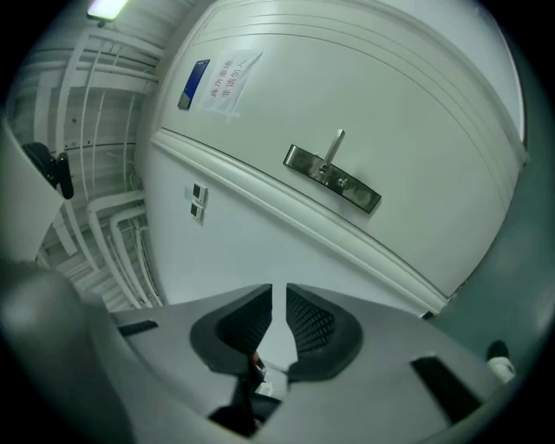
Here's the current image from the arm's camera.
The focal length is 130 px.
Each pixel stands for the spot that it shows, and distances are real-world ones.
Straight-line distance, point [166, 272] to point [199, 192]? Roughly is fine.

Approx. 125cm.

Can you tell how far point [194, 295] is from the camera? Roughly is fine.

Approx. 101cm.

Guess how far point [202, 185] is from the lens. Roughly is fine.

Approx. 57cm.

Tell me how far into the scene point [390, 220] sits, measured from the camera. Roughly is fine.

Approx. 37cm.

What's the z-distance of point [199, 192] from the camera? Roughly is fine.

Approx. 58cm.

Measure how much further back point [255, 154] is relative to point [389, 190]. Roughly is fine.

Approx. 10cm.

Find out if point [166, 272] is farther than 50cm from the camera
Reply YES or NO.

YES.

What's the straight distance from point [389, 190] over to point [202, 185]? Roughly is fine.

Approx. 76cm.

